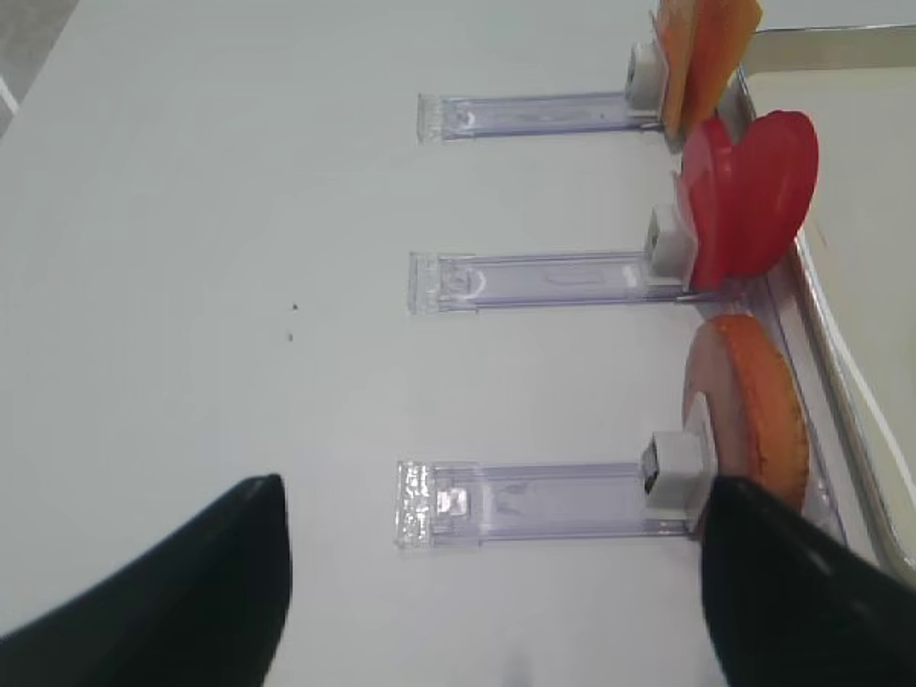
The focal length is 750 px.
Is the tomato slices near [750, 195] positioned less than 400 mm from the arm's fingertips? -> yes
